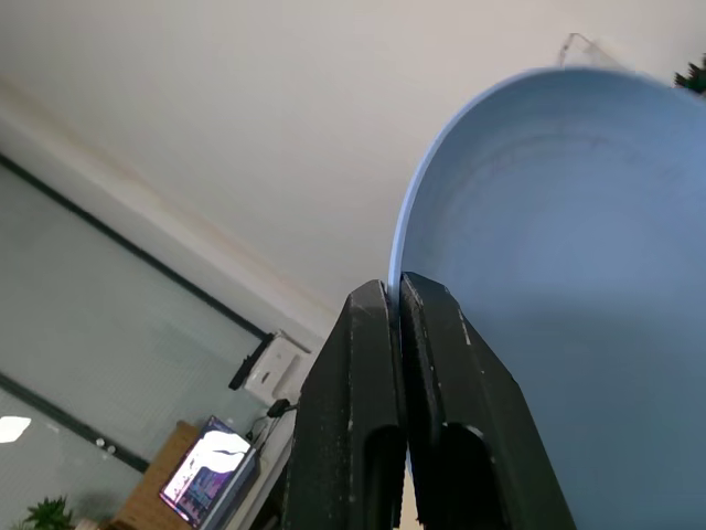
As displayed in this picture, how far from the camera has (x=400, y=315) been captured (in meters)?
0.087

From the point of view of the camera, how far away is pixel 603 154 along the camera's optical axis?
15.0 centimetres

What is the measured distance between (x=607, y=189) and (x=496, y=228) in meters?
0.051

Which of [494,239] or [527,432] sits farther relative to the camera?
[494,239]

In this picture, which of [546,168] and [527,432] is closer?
[527,432]

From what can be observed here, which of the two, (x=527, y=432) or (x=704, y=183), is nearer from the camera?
(x=527, y=432)

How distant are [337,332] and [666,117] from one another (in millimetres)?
148

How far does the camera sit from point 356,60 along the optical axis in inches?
31.67

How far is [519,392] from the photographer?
0.217 feet

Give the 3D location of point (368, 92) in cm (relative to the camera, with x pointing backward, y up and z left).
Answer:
(-83.8, 33.2, -4.2)

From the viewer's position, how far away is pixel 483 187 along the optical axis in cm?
13.1

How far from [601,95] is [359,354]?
131 millimetres

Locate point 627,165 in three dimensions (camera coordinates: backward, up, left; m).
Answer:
(-0.153, 0.035, -0.099)

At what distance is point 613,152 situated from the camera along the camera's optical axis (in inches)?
5.94

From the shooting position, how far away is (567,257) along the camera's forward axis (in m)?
0.141

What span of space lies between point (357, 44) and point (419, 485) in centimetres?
84.0

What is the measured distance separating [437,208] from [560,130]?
59 mm

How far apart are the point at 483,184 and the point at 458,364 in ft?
0.257

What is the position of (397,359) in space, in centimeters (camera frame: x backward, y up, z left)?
(-6.9, -1.5, -0.8)

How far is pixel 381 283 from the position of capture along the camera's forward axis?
0.089m

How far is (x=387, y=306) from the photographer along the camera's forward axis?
82 millimetres
